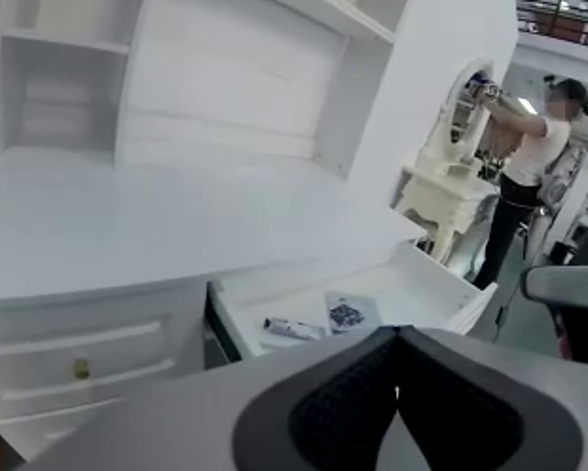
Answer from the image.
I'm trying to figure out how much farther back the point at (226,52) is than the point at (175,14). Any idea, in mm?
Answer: The point at (226,52) is farther by 124mm.
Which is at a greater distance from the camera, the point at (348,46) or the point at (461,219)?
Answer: It's the point at (461,219).
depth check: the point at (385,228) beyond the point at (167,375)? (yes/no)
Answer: yes
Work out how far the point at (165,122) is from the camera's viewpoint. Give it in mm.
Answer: Its depth is about 819mm.
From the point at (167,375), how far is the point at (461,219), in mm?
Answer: Estimated: 1502mm.
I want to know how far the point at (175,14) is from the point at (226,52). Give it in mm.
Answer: About 185mm apart.
